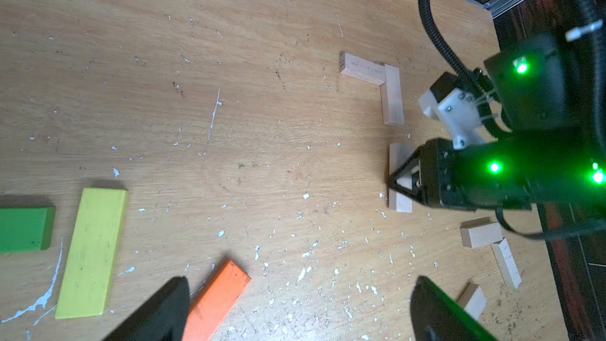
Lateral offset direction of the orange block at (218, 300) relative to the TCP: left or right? left
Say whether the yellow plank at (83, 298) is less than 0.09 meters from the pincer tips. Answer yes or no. no
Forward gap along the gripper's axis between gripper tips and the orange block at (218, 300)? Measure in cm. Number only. 7.7
